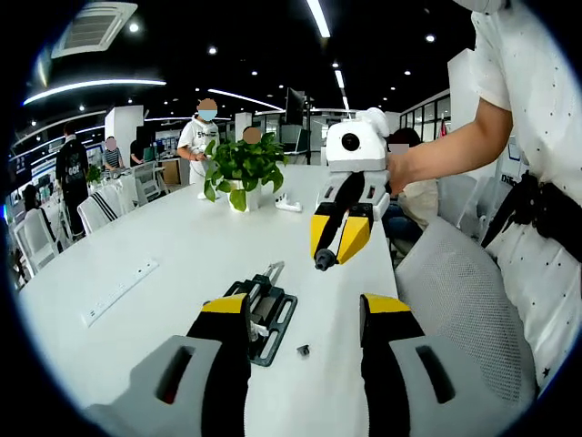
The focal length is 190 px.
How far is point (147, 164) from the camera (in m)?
2.126
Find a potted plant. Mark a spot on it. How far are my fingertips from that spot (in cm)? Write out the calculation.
Where the fingertips would meet: at (305, 303), depth: about 11.6 cm
Potted plant: at (241, 164), depth: about 65.5 cm
Forward = object depth - fingertip depth = 65.5 - 11.6 = 53.9 cm
Right of the fingertips: about -21.7 cm
Down from the fingertips: about -23.7 cm
Straight-line distance = sqrt(forward^2 + right^2 + down^2) = sqrt(53.9^2 + (-21.7)^2 + (-23.7)^2) = 62.8 cm
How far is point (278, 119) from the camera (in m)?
5.080
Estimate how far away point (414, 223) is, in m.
1.122
